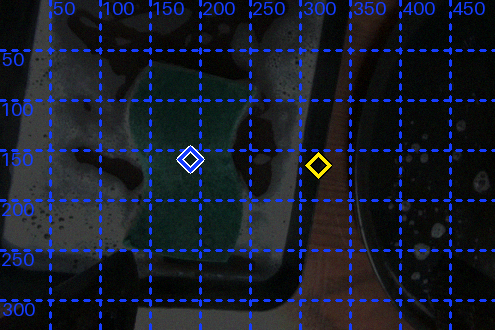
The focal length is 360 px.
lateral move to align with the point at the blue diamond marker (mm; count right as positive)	-58
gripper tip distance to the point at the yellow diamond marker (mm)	165
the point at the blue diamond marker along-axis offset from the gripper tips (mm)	123
